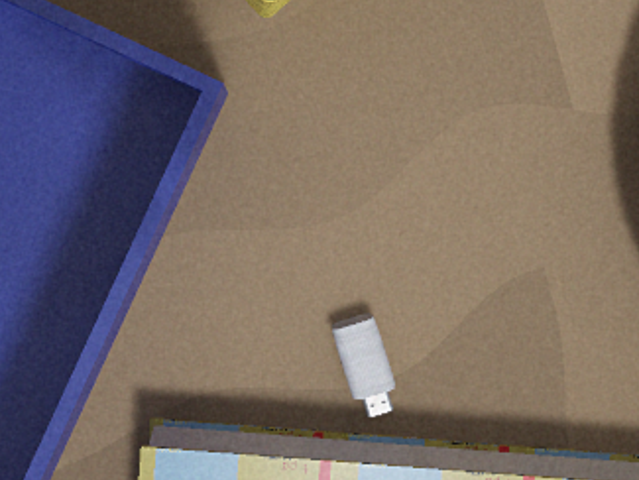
| distance camera to the plug seen at (364, 362) | 22.2cm |
| the surface at (288, 162) range from camera | 21.8cm |
| viewer distance to the surface at (494, 122) | 22.2cm |
| the surface at (217, 69) depth value | 21.1cm |
